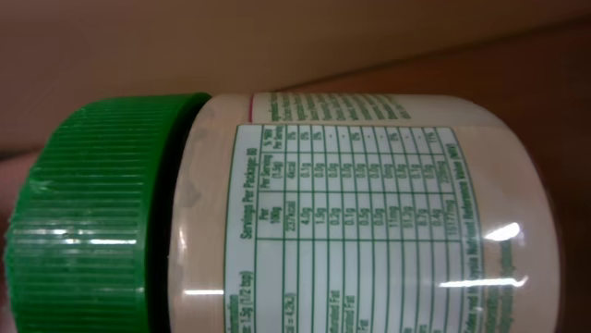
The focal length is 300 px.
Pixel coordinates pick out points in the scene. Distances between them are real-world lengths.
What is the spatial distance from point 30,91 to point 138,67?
0.240 feet

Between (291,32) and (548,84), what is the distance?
262 mm

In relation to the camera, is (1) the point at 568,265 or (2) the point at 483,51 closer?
(1) the point at 568,265

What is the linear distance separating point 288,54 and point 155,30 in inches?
4.02

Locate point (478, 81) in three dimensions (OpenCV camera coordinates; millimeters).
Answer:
(182, -82, 290)

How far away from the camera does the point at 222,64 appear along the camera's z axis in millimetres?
235

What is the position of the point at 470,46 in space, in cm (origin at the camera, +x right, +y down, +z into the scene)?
(18.2, -12.2, 30.5)

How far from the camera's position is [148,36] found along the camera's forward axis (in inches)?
7.56

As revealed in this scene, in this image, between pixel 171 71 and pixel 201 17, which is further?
pixel 171 71

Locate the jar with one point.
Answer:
(369, 213)

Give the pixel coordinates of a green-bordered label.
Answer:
(360,232)

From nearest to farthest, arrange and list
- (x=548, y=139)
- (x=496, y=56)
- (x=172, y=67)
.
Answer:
(x=172, y=67) → (x=548, y=139) → (x=496, y=56)

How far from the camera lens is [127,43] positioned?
0.631ft

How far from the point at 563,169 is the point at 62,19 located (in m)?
0.387

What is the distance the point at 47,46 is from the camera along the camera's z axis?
0.178m

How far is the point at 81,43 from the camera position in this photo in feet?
0.598

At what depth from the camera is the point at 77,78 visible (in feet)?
0.671

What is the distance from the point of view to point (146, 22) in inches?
7.20

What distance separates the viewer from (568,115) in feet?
0.917
